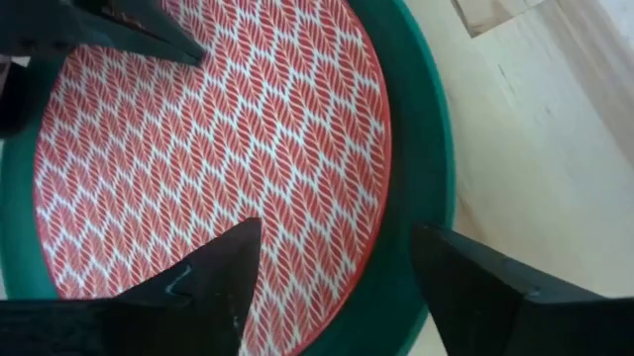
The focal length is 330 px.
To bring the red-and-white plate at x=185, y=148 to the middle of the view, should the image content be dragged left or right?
right
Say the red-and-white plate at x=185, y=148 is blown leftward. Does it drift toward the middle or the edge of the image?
the edge
